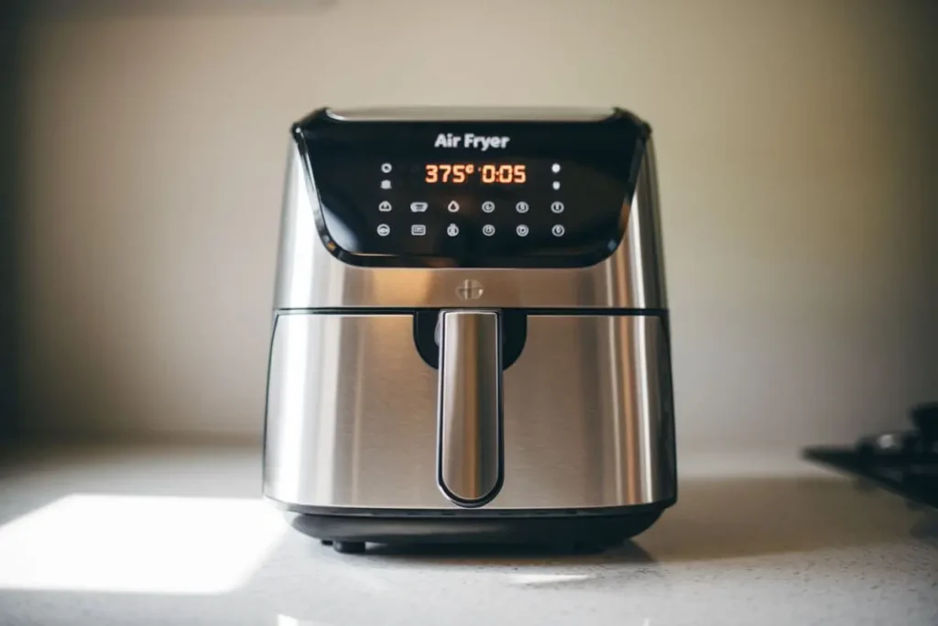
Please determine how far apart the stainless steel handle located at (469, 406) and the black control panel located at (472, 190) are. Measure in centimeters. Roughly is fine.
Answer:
About 16 cm.
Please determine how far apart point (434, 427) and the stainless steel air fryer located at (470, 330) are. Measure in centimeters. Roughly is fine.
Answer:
About 7 cm.
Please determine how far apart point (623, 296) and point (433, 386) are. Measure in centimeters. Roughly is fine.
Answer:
About 15 cm.
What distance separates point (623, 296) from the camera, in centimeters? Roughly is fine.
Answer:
About 91 cm.
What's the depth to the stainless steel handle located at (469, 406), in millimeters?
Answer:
About 874 mm.
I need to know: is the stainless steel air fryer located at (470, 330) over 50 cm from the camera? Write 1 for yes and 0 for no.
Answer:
1
